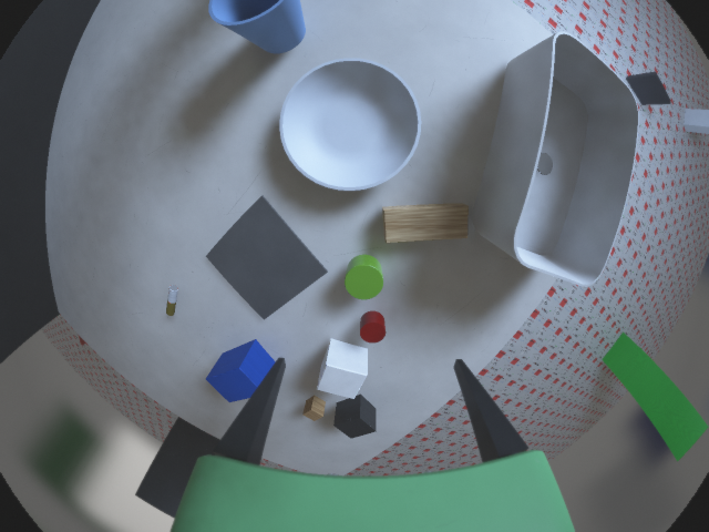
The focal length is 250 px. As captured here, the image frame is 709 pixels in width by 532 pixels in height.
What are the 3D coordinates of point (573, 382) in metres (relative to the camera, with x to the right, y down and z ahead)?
(2.074, 1.108, 1.602)

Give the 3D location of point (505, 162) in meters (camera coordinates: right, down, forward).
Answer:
(0.136, -0.093, 0.189)

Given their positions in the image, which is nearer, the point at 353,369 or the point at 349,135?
the point at 349,135

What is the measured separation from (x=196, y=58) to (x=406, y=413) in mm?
593

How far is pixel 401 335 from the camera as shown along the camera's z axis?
0.309 metres

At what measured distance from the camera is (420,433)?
5.916 feet

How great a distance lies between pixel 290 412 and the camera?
38.5 centimetres

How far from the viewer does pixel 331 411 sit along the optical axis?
0.376m

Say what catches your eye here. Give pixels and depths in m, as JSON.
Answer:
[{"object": "cylinder", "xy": [363, 277], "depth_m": 0.249}, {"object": "tile", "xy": [265, 259], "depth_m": 0.275}, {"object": "cube", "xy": [342, 369], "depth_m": 0.271}, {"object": "bowl", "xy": [350, 124], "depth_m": 0.219}, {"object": "block", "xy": [425, 222], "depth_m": 0.236}]

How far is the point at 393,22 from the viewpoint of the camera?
0.175m

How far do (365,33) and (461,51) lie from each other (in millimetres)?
101

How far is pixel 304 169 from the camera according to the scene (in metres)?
0.217

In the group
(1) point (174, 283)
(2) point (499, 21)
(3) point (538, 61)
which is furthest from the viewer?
(1) point (174, 283)

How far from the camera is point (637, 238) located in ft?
3.506

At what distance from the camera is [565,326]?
1.357m

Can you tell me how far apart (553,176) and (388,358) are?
312mm

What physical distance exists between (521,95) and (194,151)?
0.345 metres

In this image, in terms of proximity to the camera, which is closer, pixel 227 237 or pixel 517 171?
pixel 517 171
